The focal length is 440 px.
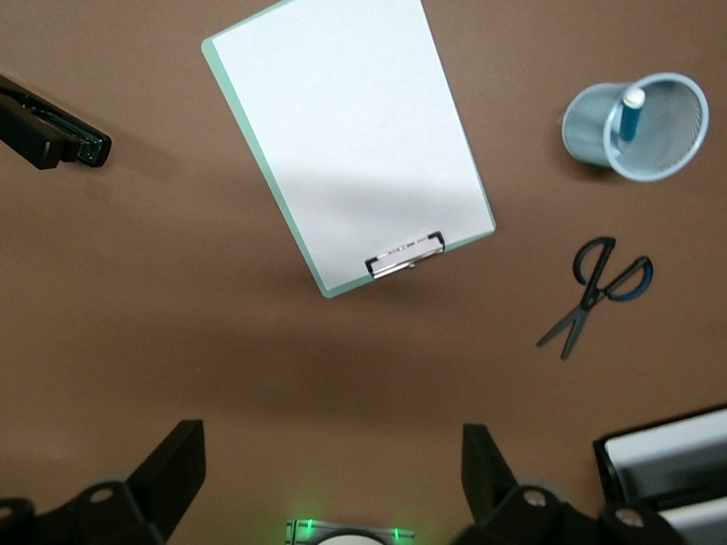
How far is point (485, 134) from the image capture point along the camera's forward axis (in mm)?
476

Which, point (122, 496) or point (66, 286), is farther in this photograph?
point (66, 286)

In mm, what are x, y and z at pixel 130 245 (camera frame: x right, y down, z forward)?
(-281, -34, 521)

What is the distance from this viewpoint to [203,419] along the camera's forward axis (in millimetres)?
600

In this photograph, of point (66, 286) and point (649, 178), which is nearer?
point (649, 178)

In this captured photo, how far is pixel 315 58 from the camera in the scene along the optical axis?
45.2 centimetres

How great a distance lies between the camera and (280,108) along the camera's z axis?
0.468m

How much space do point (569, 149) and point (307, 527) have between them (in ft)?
2.082

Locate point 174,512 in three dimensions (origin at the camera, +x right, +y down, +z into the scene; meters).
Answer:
(-0.056, 0.070, 0.127)

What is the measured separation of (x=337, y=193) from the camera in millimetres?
496

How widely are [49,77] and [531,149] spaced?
0.521 metres

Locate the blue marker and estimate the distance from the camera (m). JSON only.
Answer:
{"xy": [631, 112], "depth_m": 0.373}

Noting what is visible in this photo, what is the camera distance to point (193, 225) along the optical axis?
1.679ft

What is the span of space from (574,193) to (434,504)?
1.566 ft

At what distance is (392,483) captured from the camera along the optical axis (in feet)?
2.078

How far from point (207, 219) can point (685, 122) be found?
494mm

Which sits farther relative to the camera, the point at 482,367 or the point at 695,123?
the point at 482,367

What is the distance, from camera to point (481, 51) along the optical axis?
44.9 cm
